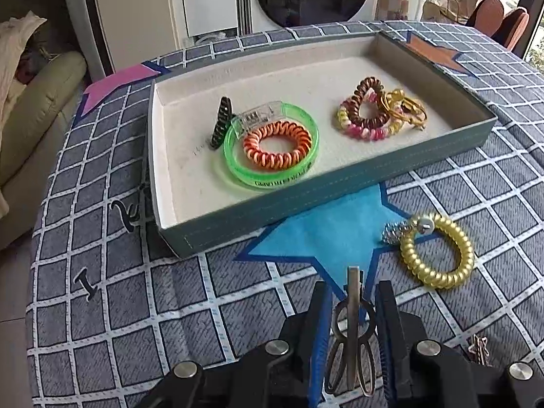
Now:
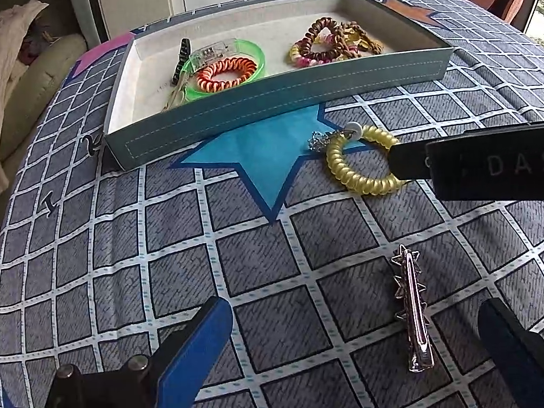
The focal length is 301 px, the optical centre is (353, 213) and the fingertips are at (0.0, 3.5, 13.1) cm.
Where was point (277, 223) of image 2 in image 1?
[367, 323]
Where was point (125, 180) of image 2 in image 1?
[184, 270]
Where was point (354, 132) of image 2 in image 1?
[427, 228]
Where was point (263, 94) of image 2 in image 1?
[331, 183]
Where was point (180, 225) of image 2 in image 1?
[267, 329]
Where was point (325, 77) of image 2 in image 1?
[390, 161]
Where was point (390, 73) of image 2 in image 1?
[444, 150]
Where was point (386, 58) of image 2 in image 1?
[442, 138]
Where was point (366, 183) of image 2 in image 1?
[442, 279]
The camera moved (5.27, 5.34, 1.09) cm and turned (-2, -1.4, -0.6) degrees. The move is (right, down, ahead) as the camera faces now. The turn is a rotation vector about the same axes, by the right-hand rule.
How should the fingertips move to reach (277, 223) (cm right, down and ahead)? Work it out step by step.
In image 1: (367, 323)
Lens distortion: small
Corrected for the turn = (367, 323) rotated by (2, 1.4, 0.6) degrees = (373, 312)
Shift in x = 373 − 277 = 96 px
Pixels from centre = 373 − 353 = 20 px
Depth = (focal length × move right − pixels from centre × move ahead) ÷ shift = (301 × 5.27 − 20 × 1.09) ÷ 96 = (1586.27 − 21.8) ÷ 96 = 1564.47 ÷ 96 = 16.3 cm
Right of the camera ≈ -4.3 cm
Down from the camera ≈ 0.6 cm
Offset = (right, down, depth) − fingertips = (-4.3, 0.6, 16.3) − (0.0, 3.5, 13.1) = (-4.3, -2.9, 3.2) cm
Between the fingers? no
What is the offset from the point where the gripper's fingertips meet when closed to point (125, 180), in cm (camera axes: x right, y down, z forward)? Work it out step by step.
In image 1: (184, 270)
Lens distortion: too large to triangulate
Estimated depth ≈ 16.6 cm
Right of the camera ≈ -16.1 cm
Down from the camera ≈ -2.4 cm
Offset = (right, down, depth) − fingertips = (-16.1, -2.4, 16.6) − (0.0, 3.5, 13.1) = (-16.1, -5.9, 3.5) cm
Between the fingers? no
